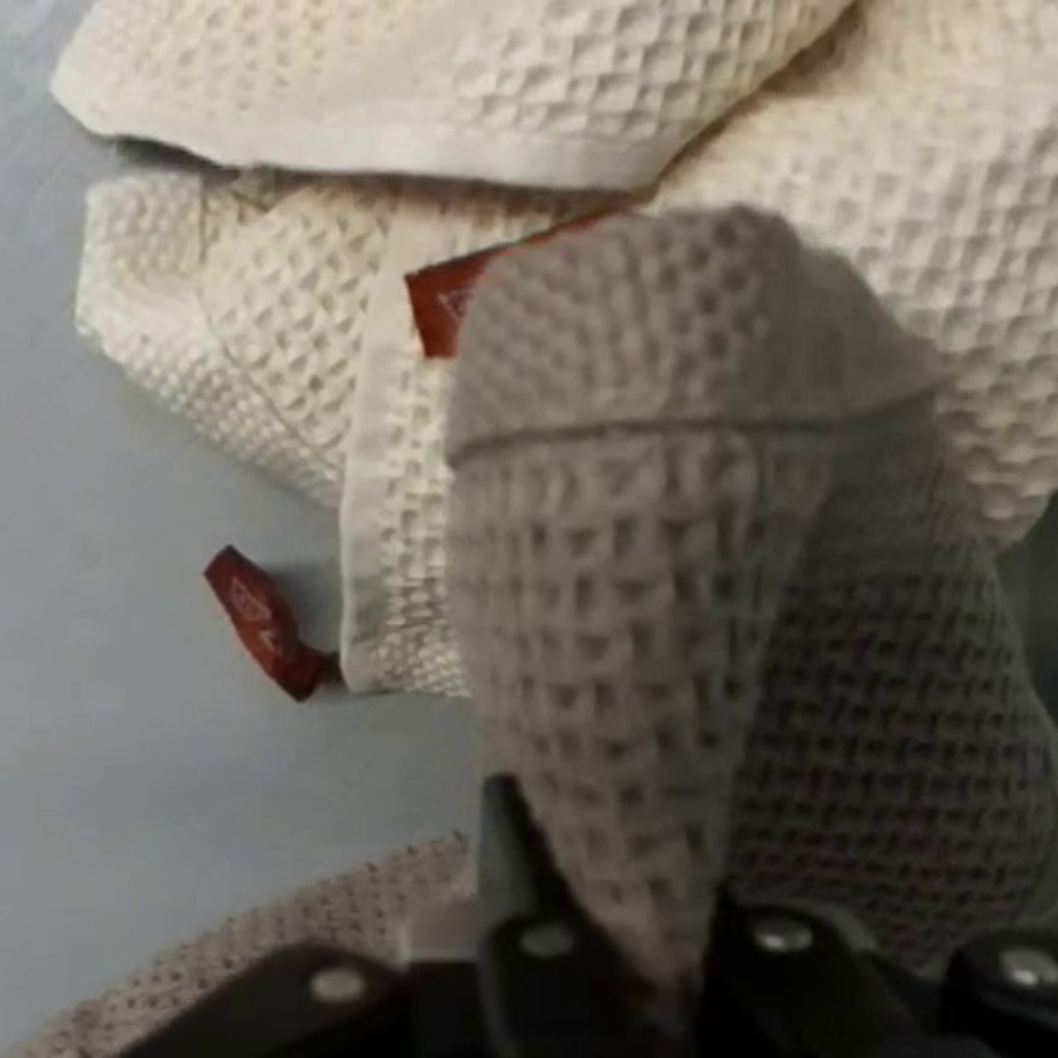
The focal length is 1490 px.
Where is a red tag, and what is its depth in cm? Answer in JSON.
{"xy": [299, 666], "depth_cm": 27.5}
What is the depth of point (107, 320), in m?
0.24
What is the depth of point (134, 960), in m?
0.30
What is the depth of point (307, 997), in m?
0.12
